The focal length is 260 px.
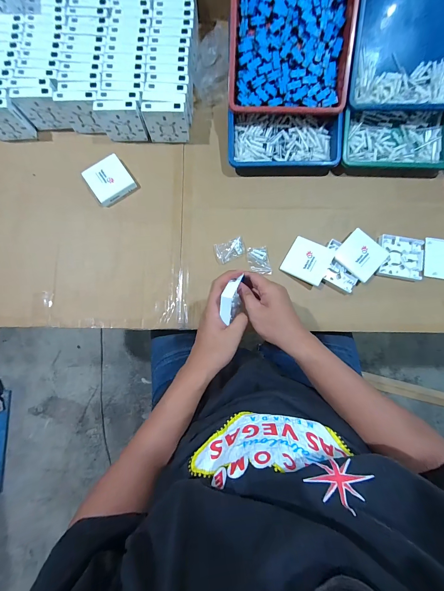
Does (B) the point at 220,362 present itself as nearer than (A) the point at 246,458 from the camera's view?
No

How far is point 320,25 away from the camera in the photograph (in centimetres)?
48.5

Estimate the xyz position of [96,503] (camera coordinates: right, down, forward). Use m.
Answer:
(-0.161, 0.267, 0.327)

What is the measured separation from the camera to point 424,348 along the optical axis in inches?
46.05

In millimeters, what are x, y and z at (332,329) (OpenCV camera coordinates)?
(227, 69, 524)

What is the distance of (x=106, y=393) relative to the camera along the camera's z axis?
4.007ft

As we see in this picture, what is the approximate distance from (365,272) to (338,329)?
128mm

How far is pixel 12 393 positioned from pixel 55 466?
1.331 ft

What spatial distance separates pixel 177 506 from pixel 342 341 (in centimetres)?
41.7

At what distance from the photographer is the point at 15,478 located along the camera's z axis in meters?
1.184

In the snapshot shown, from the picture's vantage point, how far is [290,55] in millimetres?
505

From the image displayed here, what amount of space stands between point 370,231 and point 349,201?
3.20 inches

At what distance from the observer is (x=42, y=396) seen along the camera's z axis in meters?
1.215

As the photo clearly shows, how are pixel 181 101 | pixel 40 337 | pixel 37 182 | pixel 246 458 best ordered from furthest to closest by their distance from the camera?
1. pixel 40 337
2. pixel 37 182
3. pixel 181 101
4. pixel 246 458

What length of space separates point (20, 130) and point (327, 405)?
81.7cm

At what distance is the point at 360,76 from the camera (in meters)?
0.512

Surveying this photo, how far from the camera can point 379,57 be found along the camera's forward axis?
0.508m

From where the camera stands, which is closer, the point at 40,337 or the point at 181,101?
the point at 181,101

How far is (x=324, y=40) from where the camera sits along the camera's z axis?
49.3 cm

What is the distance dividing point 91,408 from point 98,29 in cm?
133.4

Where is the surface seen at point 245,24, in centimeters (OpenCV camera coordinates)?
(4.6, -52.8, 49.7)

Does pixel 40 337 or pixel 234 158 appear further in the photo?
pixel 40 337

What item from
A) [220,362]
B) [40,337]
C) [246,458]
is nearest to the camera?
[246,458]
